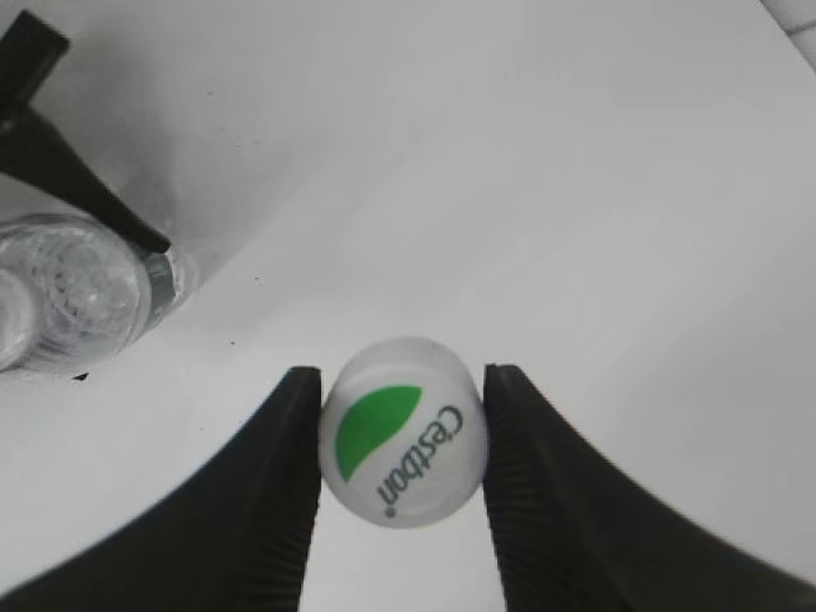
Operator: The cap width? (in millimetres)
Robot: That'd be about 30 mm.
